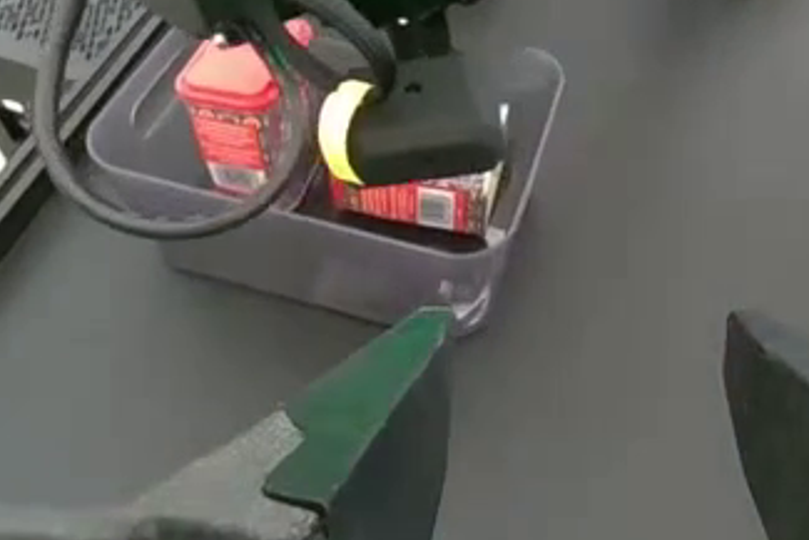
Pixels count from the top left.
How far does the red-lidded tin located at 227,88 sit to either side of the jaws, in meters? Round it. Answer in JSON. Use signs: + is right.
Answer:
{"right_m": -0.14}
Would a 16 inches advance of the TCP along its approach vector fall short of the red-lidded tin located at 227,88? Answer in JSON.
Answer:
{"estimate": false}
